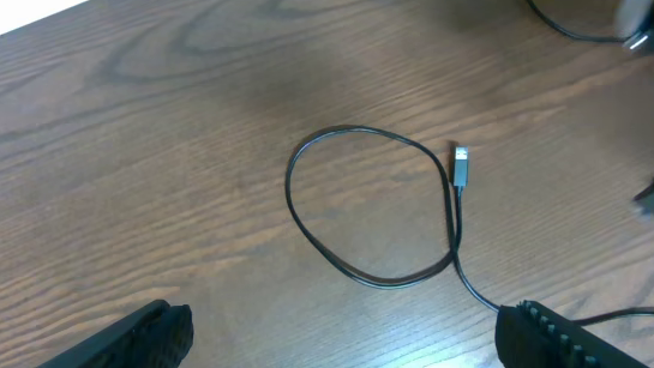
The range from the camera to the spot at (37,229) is 0.414 m.
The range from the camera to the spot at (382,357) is 0.372 m.
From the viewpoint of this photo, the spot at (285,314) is 0.384 m away.
